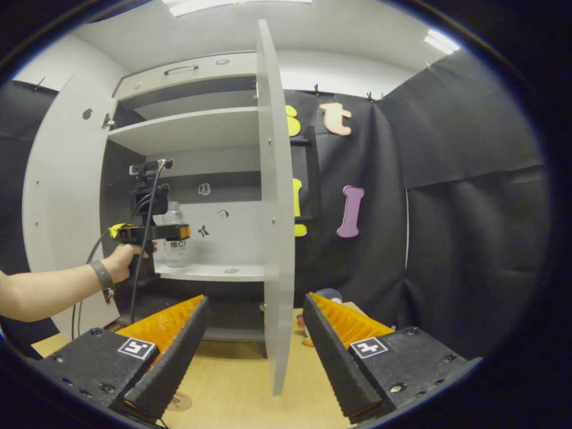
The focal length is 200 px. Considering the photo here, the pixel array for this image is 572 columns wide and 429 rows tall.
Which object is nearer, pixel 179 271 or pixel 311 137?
pixel 311 137

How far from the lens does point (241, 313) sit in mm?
628

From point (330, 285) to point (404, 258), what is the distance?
0.51 metres

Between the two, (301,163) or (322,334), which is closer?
(322,334)

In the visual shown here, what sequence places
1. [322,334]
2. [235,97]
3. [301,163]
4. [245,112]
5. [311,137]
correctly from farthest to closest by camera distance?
1. [301,163]
2. [235,97]
3. [245,112]
4. [311,137]
5. [322,334]

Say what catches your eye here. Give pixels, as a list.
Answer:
- bottle (175, 243)
- wooden table (239, 378)
- thin round disc (177, 401)

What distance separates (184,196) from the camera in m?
0.68

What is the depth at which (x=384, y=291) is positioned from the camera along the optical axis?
1067 millimetres

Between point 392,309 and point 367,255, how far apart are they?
20.61 inches

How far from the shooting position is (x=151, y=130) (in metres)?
0.44

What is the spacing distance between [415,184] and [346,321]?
113.7cm

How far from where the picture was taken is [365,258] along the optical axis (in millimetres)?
1053

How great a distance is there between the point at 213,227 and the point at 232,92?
55.7 centimetres

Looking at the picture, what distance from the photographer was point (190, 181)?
68.4 cm

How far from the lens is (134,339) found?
2.17 inches

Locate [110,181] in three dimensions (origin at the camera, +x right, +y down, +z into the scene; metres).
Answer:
(-0.536, -0.128, 0.435)

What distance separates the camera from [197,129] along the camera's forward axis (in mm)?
498

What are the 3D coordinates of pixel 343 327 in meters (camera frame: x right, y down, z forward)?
(0.037, 0.074, 0.097)
